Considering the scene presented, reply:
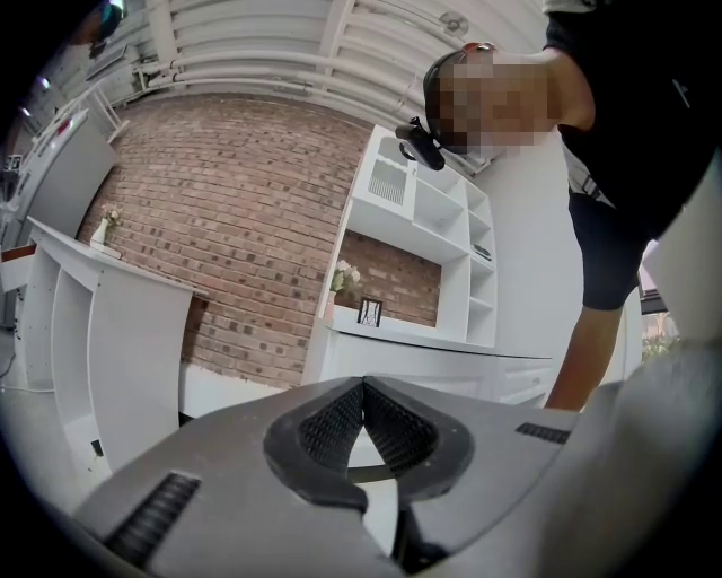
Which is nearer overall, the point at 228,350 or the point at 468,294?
the point at 228,350

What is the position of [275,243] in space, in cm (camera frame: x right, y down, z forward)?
(-48.8, -26.3, 87.1)

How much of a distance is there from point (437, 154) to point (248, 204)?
41.42 inches

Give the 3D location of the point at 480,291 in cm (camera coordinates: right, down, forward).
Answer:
(81.3, 1.0, 105.5)

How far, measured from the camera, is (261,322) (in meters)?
0.790

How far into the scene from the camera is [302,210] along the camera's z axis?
0.947 meters

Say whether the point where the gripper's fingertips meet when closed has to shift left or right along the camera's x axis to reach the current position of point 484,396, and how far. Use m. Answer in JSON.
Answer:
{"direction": "right", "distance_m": 0.284}

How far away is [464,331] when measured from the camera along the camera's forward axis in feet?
2.716

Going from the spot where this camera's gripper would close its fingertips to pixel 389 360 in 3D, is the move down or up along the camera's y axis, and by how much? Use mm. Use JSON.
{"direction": "down", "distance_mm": 58}

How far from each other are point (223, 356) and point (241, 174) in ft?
3.631

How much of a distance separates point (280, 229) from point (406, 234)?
0.711 metres

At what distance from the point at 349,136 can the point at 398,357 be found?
5.585 feet

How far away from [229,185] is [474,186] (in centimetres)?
174.2

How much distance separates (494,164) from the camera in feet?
4.541

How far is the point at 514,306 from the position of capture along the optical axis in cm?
105.4

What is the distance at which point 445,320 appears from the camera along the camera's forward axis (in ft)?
3.205

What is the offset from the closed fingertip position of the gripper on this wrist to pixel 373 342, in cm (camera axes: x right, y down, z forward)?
(0.8, 2.6, 14.1)

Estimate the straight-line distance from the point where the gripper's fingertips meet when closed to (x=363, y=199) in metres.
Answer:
0.748

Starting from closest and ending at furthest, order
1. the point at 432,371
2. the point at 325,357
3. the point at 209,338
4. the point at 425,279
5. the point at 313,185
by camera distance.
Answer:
the point at 325,357 < the point at 432,371 < the point at 209,338 < the point at 313,185 < the point at 425,279

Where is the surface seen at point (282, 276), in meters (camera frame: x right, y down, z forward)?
(-0.432, -0.077, 0.860)

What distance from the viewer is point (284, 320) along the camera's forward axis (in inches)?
32.74

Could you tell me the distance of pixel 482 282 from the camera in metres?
1.051

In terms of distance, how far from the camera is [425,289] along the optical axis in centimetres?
116.1

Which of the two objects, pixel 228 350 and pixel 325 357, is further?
pixel 228 350

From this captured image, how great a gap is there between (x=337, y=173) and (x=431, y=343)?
1.250 metres

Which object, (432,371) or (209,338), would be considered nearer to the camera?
(432,371)

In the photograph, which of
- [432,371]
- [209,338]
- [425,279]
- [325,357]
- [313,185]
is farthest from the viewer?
[425,279]
